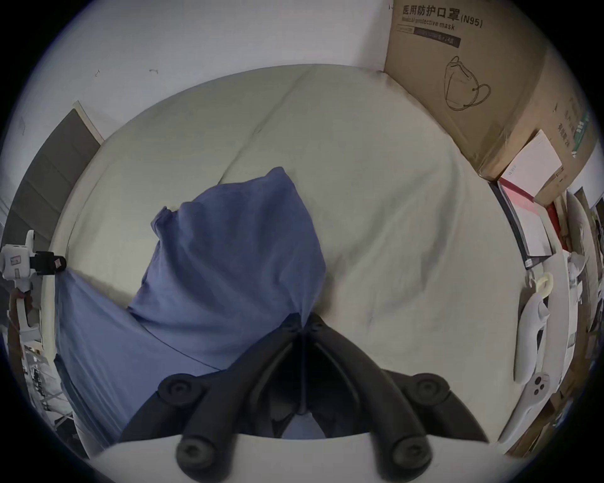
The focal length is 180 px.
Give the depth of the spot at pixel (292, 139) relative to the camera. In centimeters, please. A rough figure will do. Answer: 21
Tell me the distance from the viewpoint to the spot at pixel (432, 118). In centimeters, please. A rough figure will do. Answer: 26
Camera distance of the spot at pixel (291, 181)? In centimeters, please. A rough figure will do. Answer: 17
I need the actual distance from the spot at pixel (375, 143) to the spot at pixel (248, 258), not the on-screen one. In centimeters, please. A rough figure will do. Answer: 21
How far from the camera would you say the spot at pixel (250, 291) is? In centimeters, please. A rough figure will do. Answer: 13
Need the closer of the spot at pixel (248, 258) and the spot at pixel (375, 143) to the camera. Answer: spot at pixel (248, 258)
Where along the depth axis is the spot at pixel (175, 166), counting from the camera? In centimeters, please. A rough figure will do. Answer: 20
